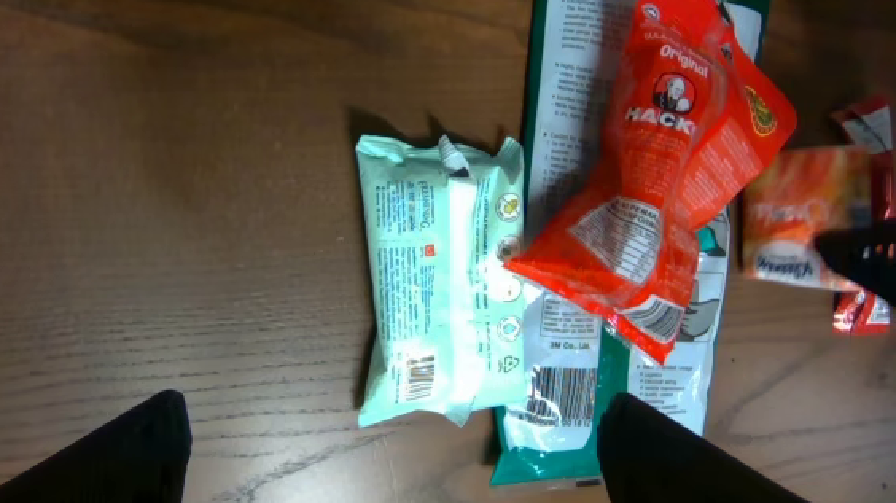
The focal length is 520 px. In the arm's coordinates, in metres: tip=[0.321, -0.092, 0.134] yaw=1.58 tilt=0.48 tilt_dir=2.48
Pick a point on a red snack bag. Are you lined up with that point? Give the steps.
Red snack bag: pixel (699, 124)
Spot straight below the gripper: (288, 285)
Error right in the picture ≈ 0.161 m
Error up in the picture ≈ 0.072 m
Picture right, in the arm's axes = (cos(yaw), sin(yaw)) = (cos(1.58), sin(1.58)) = (-0.009, 1.000)
Picture up, in the arm's axes = (-sin(yaw), cos(yaw)) = (-1.000, -0.009)
Move = error right × picture right + error up × picture up = 0.161 × (-0.009, 1.000) + 0.072 × (-1.000, -0.009) = (-0.073, 0.160) m
Goal = tip + move = (0.321, -0.092) + (-0.073, 0.160) = (0.248, 0.068) m
Length of the move = √((-0.073)² + 0.160²) = 0.176 m
Lined up (within 0.02 m)? 0.176 ≥ 0.02, so no
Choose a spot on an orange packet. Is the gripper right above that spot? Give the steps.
Orange packet: pixel (809, 196)
Spot straight below the gripper: (288, 285)
Error right in the picture ≈ 0.265 m
Error up in the picture ≈ 0.043 m
Picture right, in the arm's axes = (cos(yaw), sin(yaw)) = (cos(1.58), sin(1.58)) = (-0.009, 1.000)
Picture up, in the arm's axes = (-sin(yaw), cos(yaw)) = (-1.000, -0.009)
Move = error right × picture right + error up × picture up = 0.265 × (-0.009, 1.000) + 0.043 × (-1.000, -0.009) = (-0.045, 0.265) m
Goal = tip + move = (0.321, -0.092) + (-0.045, 0.265) = (0.276, 0.173) m
Length of the move = √((-0.045)² + 0.265²) = 0.269 m
Lined up (within 0.02 m)? 0.269 ≥ 0.02, so no
